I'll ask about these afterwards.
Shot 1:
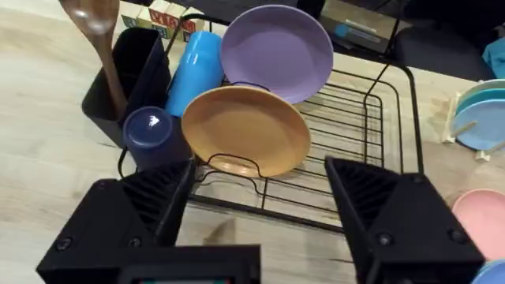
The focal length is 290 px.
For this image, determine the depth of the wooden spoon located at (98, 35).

About 353 mm from the camera.

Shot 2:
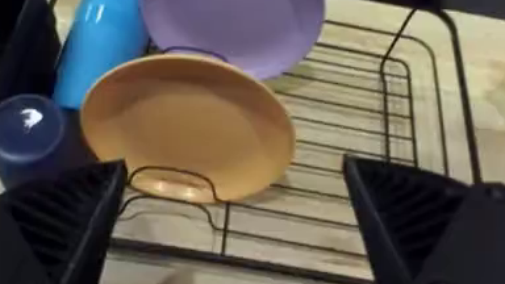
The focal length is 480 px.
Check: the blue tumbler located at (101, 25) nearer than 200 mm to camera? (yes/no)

no

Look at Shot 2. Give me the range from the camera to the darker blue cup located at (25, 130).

Depth: 298 mm.

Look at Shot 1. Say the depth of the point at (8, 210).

It's about 398 mm away.

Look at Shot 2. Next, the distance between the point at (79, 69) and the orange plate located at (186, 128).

111 mm

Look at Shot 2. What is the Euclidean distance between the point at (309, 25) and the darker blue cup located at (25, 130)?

Roughly 285 mm.

